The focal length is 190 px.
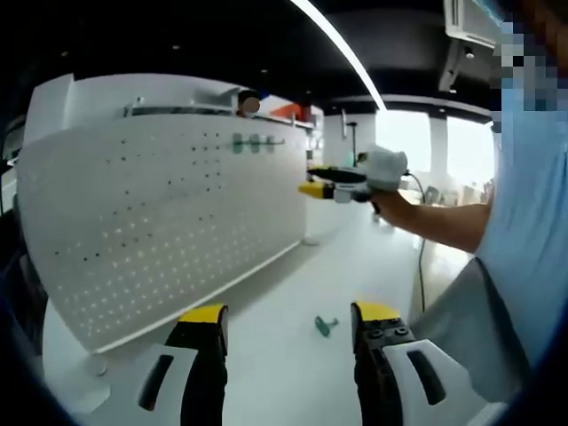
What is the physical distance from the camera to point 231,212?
0.384 meters

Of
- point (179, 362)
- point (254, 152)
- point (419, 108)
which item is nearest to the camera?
point (179, 362)

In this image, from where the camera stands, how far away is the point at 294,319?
317mm

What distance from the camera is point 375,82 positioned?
9.920ft

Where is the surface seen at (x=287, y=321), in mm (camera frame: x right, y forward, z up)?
(-1, 312, -193)

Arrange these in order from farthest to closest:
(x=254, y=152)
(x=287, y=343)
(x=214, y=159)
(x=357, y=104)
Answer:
1. (x=357, y=104)
2. (x=254, y=152)
3. (x=214, y=159)
4. (x=287, y=343)

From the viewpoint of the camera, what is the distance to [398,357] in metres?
0.048

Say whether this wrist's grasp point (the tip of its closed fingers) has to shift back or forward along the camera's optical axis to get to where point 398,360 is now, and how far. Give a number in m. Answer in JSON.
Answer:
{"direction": "back", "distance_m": 0.078}

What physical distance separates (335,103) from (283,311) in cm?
549.9

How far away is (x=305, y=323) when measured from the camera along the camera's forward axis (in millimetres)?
306

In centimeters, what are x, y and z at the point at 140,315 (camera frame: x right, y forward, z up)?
(-26.8, 23.0, -18.0)

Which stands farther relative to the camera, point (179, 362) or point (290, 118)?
point (290, 118)

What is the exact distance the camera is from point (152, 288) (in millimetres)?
254

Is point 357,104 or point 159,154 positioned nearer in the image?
point 159,154

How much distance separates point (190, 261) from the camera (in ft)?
1.044

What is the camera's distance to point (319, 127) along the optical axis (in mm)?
4551

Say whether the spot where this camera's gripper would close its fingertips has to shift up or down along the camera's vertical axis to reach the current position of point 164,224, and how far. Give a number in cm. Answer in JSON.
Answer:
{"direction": "up", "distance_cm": 3.9}

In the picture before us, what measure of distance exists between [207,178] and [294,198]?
0.296 meters

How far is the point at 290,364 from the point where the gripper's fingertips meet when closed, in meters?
0.198

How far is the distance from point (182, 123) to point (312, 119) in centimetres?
481.7

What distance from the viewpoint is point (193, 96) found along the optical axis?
2225mm

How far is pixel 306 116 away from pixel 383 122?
7.066ft

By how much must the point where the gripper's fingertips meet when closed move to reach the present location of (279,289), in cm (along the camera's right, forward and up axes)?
(-1.6, 27.9, -11.3)

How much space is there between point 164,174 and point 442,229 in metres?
0.501

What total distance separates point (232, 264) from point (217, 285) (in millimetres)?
60

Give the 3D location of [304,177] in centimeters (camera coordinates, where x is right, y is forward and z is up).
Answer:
(5.5, 59.3, 12.5)
